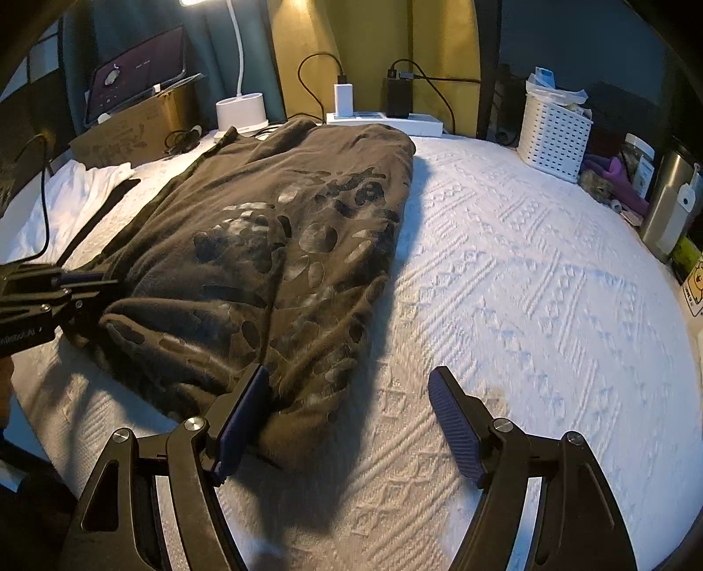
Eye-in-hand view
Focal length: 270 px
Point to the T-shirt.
(x=273, y=245)
